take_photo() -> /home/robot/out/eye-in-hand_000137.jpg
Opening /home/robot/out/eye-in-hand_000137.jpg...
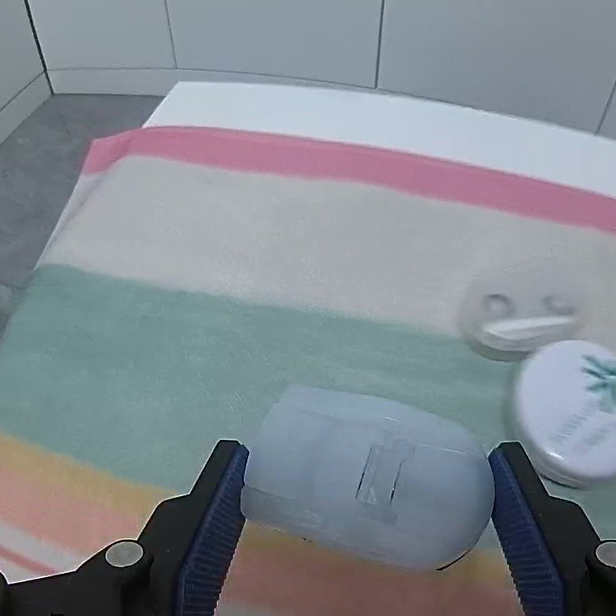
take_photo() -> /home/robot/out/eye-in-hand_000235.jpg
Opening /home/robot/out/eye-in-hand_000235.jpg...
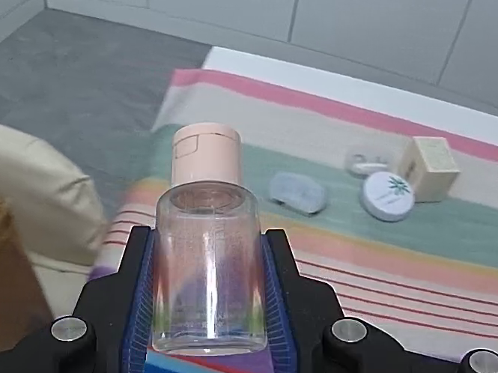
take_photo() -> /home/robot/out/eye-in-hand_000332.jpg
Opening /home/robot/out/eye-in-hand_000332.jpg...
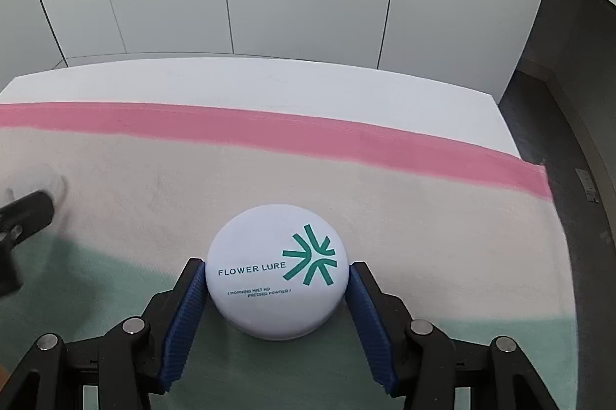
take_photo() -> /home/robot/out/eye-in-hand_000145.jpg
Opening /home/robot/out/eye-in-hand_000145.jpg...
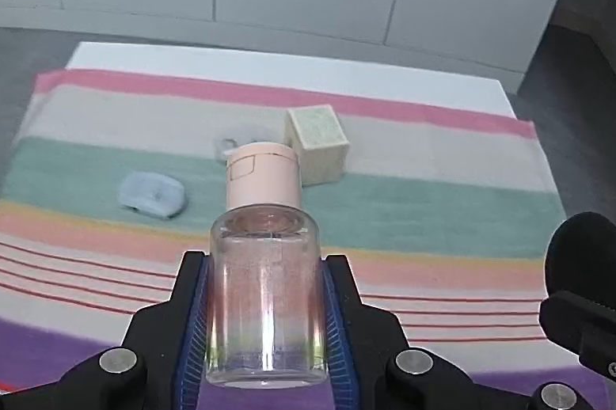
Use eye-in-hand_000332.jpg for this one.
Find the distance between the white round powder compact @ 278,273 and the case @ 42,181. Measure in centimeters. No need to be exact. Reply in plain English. I get 15 cm.
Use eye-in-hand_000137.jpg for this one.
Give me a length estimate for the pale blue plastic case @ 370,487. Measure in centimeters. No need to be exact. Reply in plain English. 6 cm or so.
